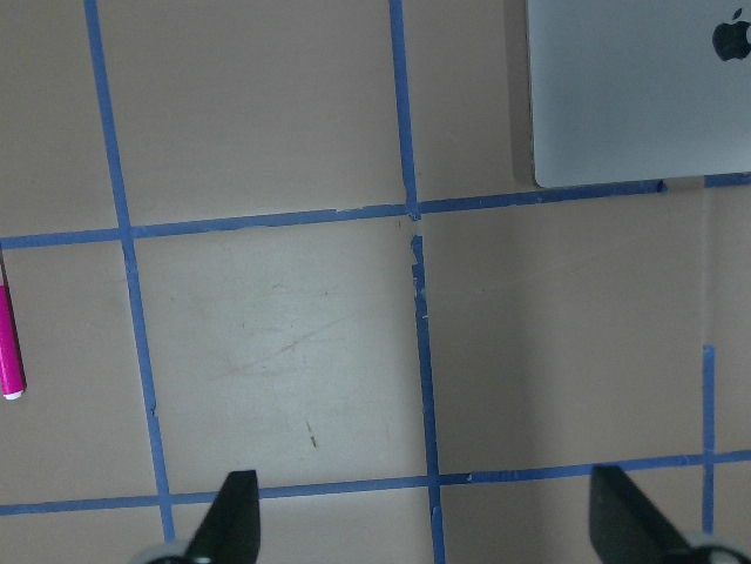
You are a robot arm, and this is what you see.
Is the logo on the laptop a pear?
No, the logo on the laptop is an apple.

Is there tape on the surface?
Yes, strips of tape form a grid on the surface.

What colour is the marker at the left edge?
The marker is bright pink with a white tip at its end.

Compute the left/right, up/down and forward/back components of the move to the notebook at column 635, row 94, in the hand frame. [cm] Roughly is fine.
right by 19 cm, up by 17 cm, forward by 29 cm

